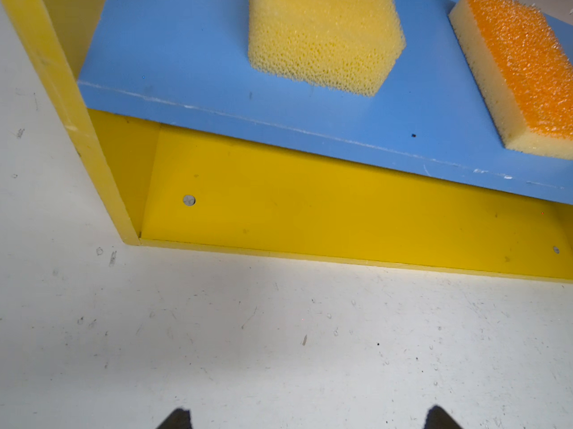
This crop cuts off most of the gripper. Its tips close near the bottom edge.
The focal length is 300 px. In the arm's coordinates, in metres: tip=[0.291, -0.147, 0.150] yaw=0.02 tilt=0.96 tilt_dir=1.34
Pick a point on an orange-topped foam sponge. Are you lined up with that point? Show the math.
Orange-topped foam sponge: pixel (547, 116)
Spot straight below the gripper: (242, 410)
Error right in the image ≈ 0.135 m
Error up in the image ≈ 0.139 m
Image right, in the arm's axes = (cos(yaw), sin(yaw)) = (cos(0.02), sin(0.02)) = (1.000, 0.020)
Image up, in the arm's axes = (-sin(yaw), cos(yaw)) = (-0.020, 1.000)
Move = error right × image right + error up × image up = 0.135 × (1.000, 0.020) + 0.139 × (-0.020, 1.000) = (0.132, 0.142) m
Target = tip + move = (0.291, -0.147) + (0.132, 0.142) = (0.423, -0.005) m
Length of the move = √(0.132² + 0.142²) = 0.194 m
Lined up (within 0.02 m)? 0.194 ≥ 0.02, so no
